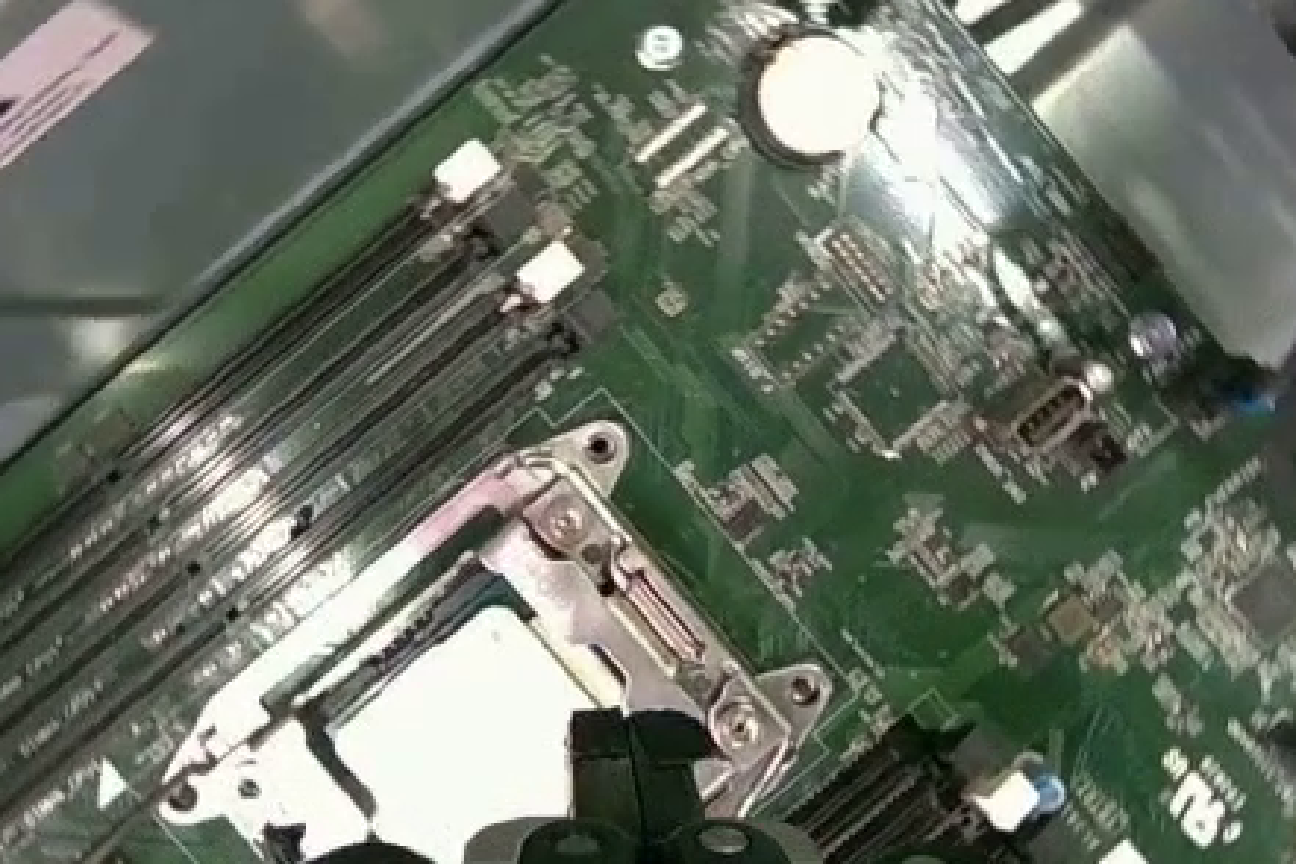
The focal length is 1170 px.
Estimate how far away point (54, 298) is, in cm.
14.2
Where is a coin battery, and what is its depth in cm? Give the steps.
Location: (809, 95)
Edges: (742, 99), (880, 99)
Span in the image = 880 - 742 = 138 px
Physical span ≈ 2.3 cm
Distance = focal length × physical span / span in the image = 1170 × 2.3 / 138 = 19.5 cm
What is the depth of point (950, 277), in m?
0.20
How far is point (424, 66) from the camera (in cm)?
18.1
